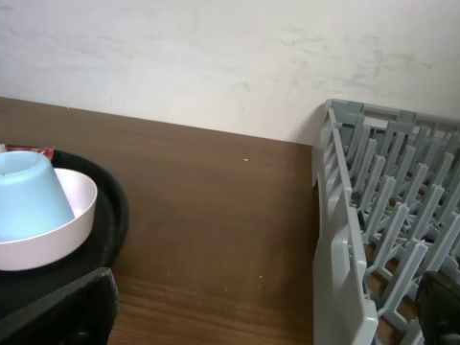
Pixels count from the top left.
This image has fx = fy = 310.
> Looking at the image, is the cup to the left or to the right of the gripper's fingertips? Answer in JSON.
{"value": "left"}
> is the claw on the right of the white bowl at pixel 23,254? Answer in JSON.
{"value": true}
